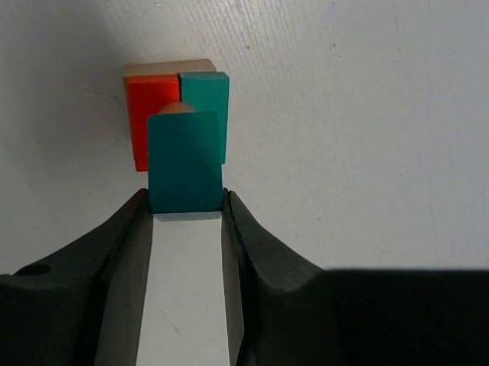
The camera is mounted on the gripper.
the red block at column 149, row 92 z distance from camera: 195 mm.
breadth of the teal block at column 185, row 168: 24 mm.
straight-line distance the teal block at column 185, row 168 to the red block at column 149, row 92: 74 mm.
